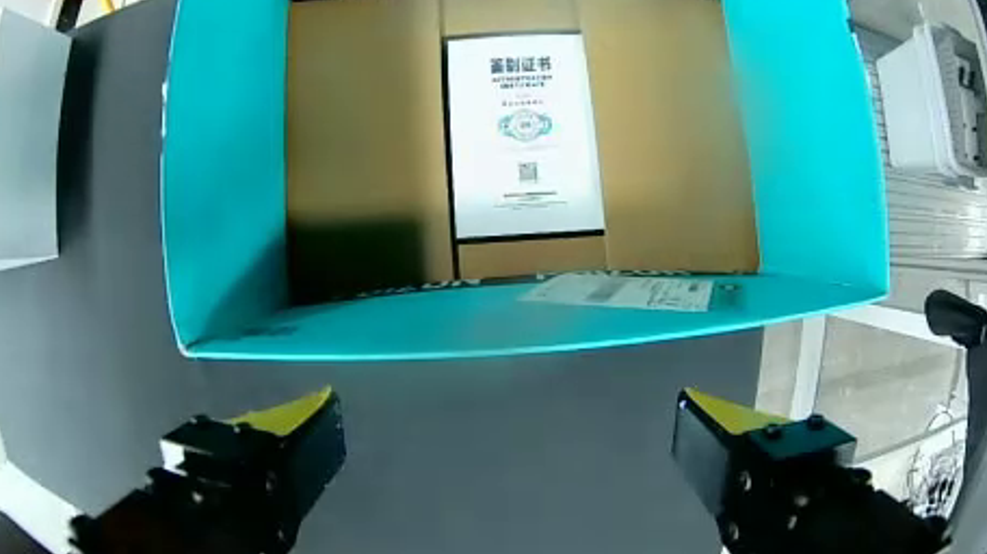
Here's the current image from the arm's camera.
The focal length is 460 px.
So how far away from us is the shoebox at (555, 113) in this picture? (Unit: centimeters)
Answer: 34.3 cm
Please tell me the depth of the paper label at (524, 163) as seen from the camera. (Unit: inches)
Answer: 13.5 in
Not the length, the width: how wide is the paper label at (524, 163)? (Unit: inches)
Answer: 4.4 in
